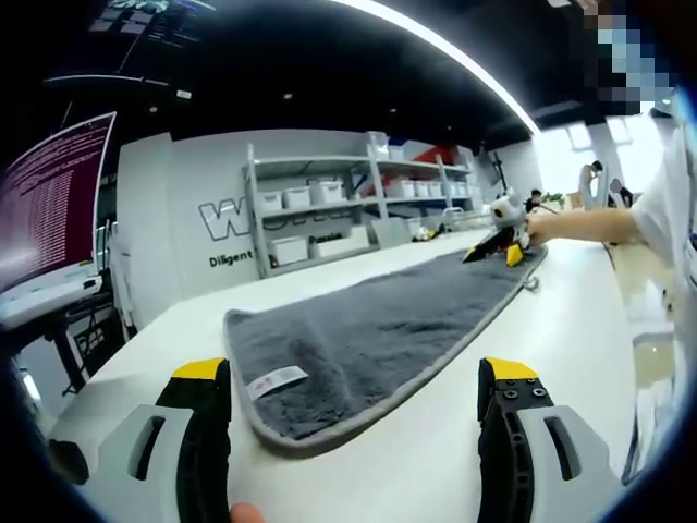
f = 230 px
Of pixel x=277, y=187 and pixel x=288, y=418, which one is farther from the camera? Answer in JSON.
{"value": "pixel x=277, y=187"}
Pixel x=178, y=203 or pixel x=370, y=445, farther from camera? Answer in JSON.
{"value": "pixel x=178, y=203"}
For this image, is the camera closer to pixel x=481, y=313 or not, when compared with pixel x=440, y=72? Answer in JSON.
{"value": true}
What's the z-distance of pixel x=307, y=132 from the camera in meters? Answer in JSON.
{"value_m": 2.99}
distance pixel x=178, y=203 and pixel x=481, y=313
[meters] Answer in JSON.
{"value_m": 2.97}
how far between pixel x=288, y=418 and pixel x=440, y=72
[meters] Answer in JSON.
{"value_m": 3.48}
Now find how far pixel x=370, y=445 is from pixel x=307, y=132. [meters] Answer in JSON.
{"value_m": 3.58}
